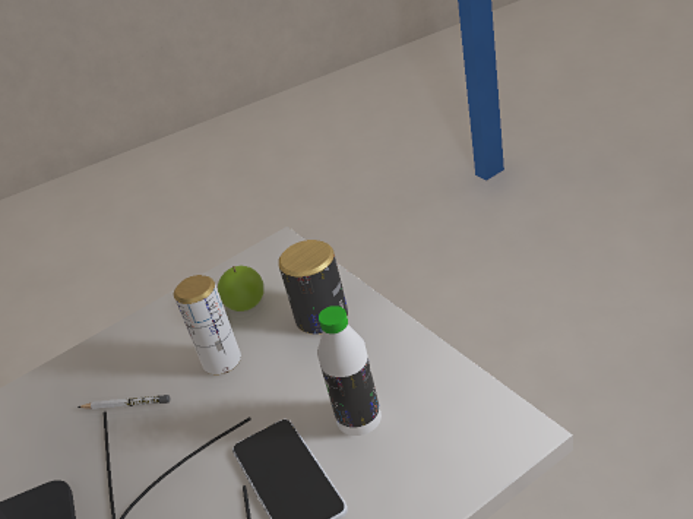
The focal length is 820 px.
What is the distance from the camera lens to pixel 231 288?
3.720 ft

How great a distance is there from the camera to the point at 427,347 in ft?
3.444

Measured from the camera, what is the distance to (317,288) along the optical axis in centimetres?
105.3

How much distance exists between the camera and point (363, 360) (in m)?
0.900

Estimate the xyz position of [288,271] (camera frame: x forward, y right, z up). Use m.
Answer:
(1.046, -0.074, -0.016)

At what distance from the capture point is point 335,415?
95.7 centimetres

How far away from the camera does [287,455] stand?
942 millimetres

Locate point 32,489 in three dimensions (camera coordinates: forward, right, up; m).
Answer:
(0.969, -0.373, -0.273)

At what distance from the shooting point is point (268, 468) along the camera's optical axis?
0.932 meters

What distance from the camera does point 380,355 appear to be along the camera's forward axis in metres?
1.053

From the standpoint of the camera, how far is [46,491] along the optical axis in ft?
3.155
